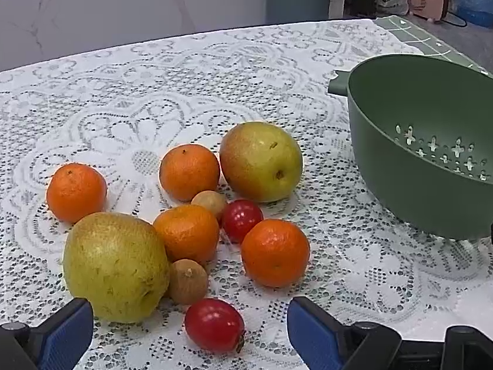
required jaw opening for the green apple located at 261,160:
61 mm
